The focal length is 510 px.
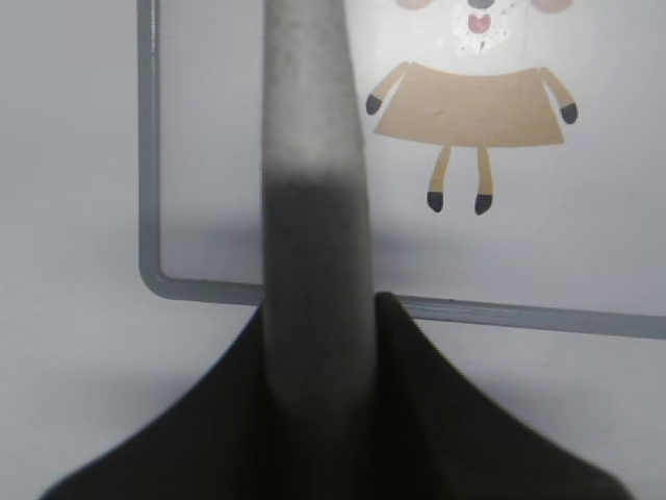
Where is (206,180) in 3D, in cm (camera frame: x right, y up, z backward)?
(-4.6, 1.8, -18.2)

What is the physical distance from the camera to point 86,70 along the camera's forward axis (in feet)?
0.606

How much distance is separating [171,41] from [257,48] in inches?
1.20

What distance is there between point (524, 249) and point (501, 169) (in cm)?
2.9

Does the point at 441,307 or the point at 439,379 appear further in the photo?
the point at 441,307

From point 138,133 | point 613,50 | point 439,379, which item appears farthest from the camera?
point 138,133

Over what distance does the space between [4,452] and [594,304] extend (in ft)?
0.794

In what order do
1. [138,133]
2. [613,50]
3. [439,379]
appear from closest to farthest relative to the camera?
[439,379] < [613,50] < [138,133]

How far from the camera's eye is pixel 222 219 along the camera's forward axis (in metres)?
0.184

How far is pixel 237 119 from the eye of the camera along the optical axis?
177 mm

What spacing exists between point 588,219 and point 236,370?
0.133m

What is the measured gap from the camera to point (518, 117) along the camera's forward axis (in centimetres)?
16.7

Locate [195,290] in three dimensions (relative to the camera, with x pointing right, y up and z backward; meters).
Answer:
(-0.051, -0.022, -0.188)

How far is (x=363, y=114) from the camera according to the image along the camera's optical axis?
17.2cm

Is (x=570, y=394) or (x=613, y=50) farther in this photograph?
(x=570, y=394)

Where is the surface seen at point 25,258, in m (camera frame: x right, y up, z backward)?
(-0.121, -0.011, -0.201)

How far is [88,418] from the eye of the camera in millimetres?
210

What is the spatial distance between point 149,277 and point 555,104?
0.153 meters

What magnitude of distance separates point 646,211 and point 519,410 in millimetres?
83

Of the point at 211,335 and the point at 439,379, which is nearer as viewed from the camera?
the point at 439,379

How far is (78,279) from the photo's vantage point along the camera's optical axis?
0.656 ft

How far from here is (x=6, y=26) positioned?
185 millimetres

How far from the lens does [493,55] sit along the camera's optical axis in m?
0.164
